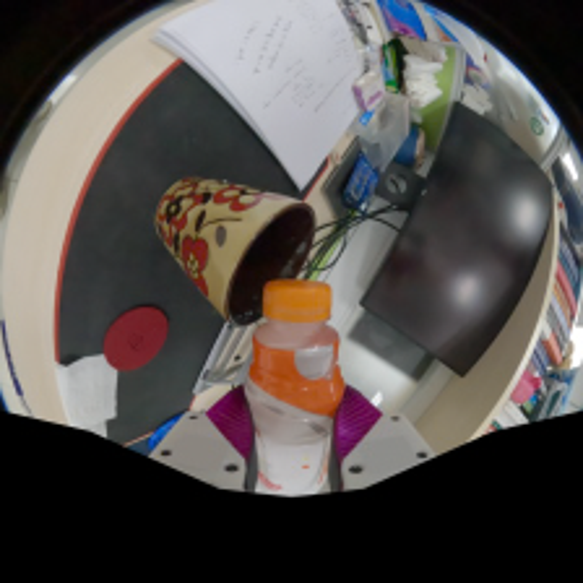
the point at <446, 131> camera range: 29.5 cm
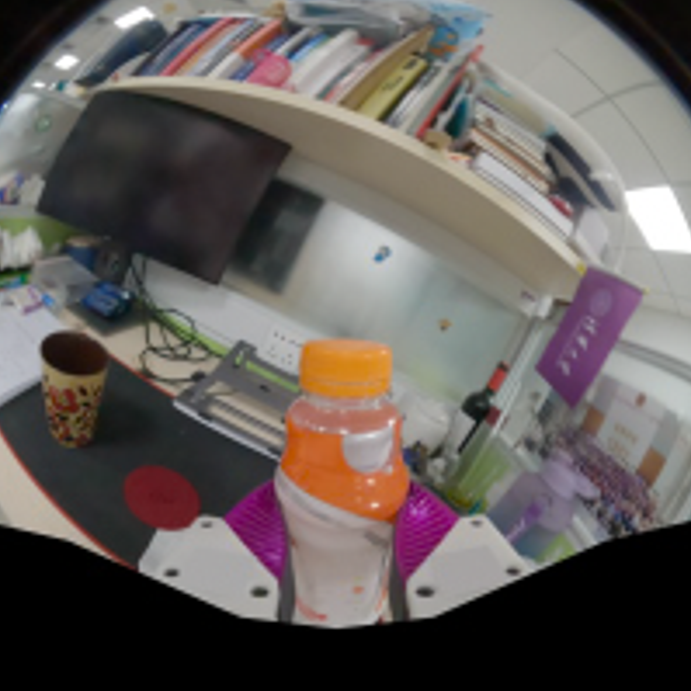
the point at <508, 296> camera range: 63.2 cm
